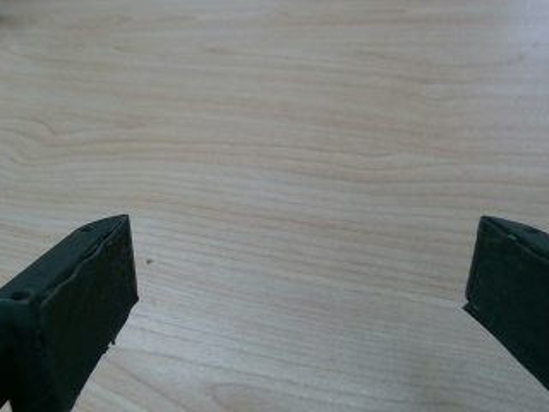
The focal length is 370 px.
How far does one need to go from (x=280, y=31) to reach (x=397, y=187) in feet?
0.572

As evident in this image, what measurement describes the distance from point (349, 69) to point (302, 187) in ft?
0.337

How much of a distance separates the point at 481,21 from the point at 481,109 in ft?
0.305

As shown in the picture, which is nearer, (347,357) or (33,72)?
(347,357)

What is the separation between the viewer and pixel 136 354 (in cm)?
14.3

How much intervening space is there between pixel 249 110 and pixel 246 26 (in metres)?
0.111

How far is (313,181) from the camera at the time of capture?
0.609ft

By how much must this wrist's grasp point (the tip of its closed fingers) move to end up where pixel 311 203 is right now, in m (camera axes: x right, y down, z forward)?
(0.011, -0.010, 0.065)

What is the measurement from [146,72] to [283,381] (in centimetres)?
24.1

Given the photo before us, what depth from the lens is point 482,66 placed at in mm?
222

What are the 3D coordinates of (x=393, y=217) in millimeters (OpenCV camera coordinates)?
(53, 5, 166)

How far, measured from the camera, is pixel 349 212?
0.171 meters

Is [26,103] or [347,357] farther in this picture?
[26,103]

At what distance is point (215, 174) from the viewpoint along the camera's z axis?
200 millimetres

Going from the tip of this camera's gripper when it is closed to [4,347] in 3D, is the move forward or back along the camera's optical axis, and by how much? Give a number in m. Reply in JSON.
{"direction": "back", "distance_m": 0.055}

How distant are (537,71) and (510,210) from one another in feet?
0.347

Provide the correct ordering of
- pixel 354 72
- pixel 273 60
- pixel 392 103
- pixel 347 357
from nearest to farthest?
pixel 347 357 < pixel 392 103 < pixel 354 72 < pixel 273 60

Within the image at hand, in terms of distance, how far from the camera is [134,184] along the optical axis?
0.204 metres

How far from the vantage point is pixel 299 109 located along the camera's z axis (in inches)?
8.77

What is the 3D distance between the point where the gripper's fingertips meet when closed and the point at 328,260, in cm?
5.0

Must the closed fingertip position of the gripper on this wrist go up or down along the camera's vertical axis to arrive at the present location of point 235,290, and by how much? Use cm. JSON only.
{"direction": "down", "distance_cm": 2.7}

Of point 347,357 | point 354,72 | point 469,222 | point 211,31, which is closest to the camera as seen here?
point 347,357

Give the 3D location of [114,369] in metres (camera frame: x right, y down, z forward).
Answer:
(-0.062, 0.063, 0.141)

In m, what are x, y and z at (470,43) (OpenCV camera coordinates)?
(0.125, -0.103, 0.238)

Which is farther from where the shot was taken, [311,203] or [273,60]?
[273,60]

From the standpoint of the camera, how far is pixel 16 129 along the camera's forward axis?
0.258m

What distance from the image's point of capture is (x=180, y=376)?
5.35 inches
